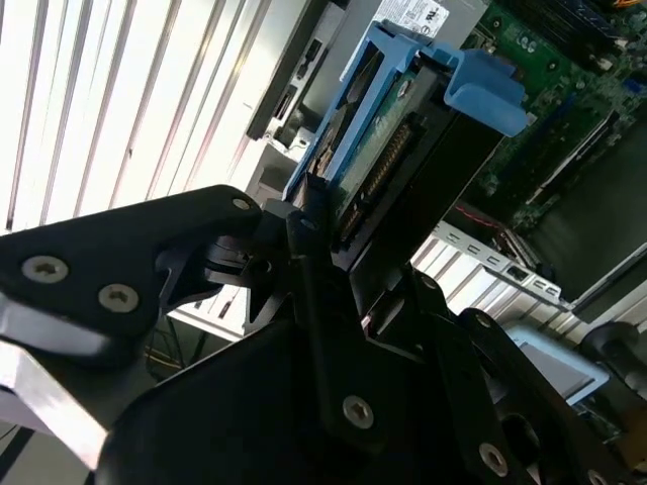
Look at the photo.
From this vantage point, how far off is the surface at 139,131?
approx. 47.7 centimeters
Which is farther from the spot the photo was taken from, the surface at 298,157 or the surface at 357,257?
the surface at 298,157
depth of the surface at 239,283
approx. 10.9 centimeters
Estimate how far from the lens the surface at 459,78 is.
approx. 9.8 centimeters
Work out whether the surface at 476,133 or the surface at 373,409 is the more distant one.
the surface at 476,133
